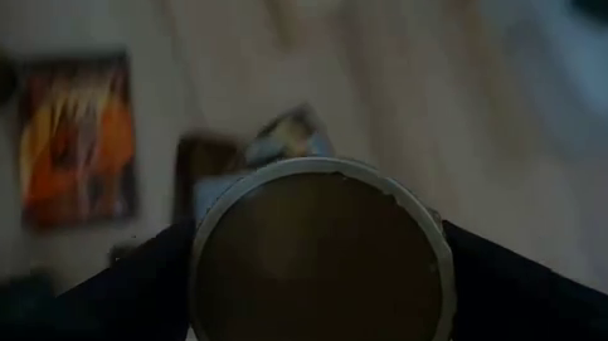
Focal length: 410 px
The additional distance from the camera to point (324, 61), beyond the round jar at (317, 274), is 23 cm.
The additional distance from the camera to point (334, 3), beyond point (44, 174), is 5 cm.
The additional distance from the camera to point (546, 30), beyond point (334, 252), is 25 cm.
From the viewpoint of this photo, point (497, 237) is 32 cm away.
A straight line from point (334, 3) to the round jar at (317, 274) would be 28 cm long.
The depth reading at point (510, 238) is 32 cm.
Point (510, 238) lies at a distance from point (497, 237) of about 1 cm.
